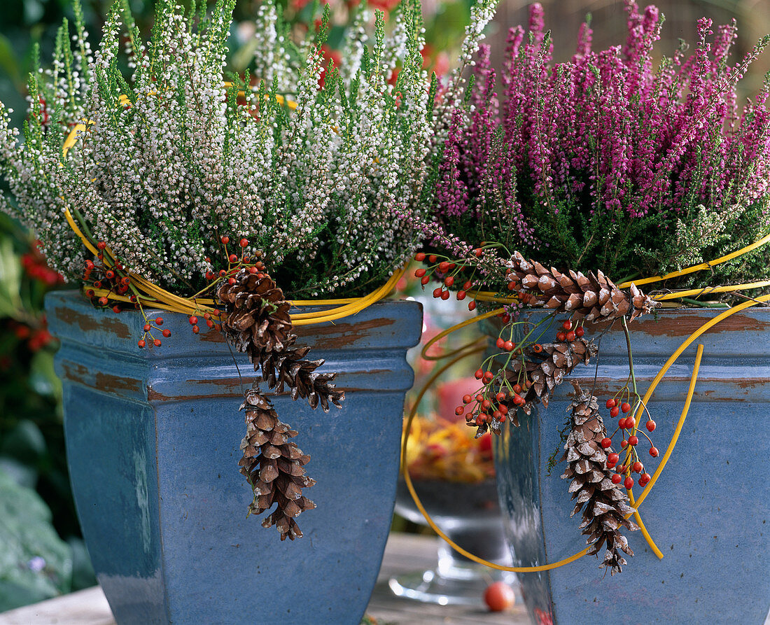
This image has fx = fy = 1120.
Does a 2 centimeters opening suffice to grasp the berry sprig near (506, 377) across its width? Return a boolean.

false

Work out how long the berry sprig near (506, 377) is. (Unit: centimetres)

around 9.2 centimeters

